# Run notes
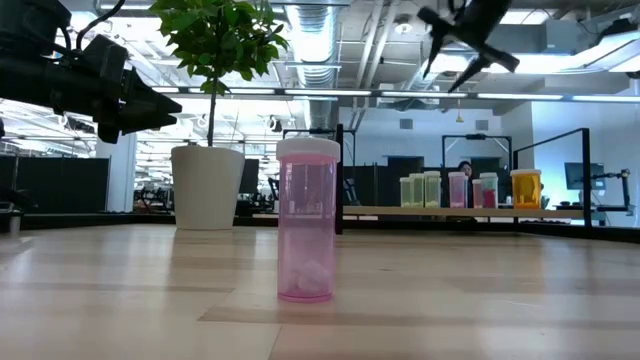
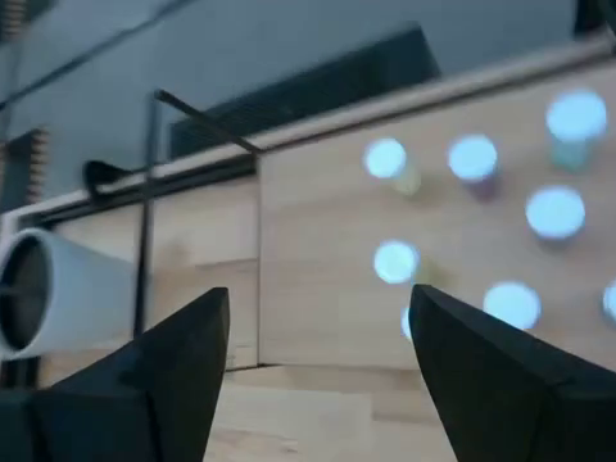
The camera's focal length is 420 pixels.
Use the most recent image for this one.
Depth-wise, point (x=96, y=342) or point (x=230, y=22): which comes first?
Point (x=96, y=342).
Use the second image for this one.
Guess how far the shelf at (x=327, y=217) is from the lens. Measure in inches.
14.0 inches.
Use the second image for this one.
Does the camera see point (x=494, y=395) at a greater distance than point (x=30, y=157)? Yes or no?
No.
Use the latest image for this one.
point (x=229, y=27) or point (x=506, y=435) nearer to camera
Point (x=506, y=435).
